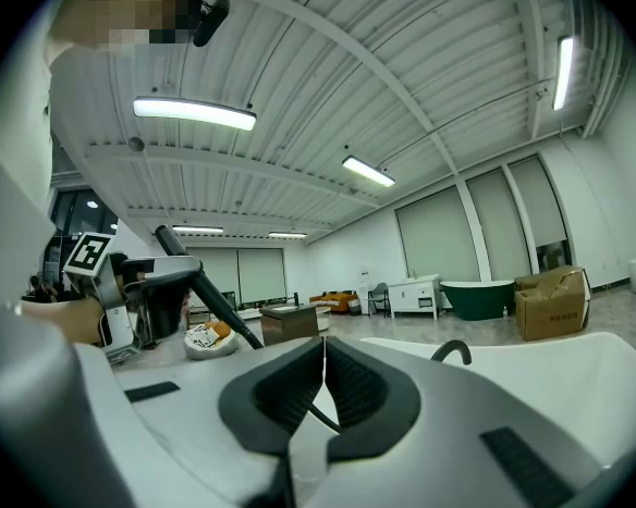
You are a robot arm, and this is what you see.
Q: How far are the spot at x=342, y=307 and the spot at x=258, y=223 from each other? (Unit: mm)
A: 3238 millimetres.
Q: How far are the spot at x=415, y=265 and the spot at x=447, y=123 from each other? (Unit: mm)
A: 2931 millimetres.
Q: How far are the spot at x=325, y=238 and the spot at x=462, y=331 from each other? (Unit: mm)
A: 4824 millimetres.
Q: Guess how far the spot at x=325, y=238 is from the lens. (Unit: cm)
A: 592.2 centimetres.
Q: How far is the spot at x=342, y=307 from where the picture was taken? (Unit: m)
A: 4.526 metres.
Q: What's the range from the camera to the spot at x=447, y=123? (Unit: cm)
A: 143.6 centimetres.
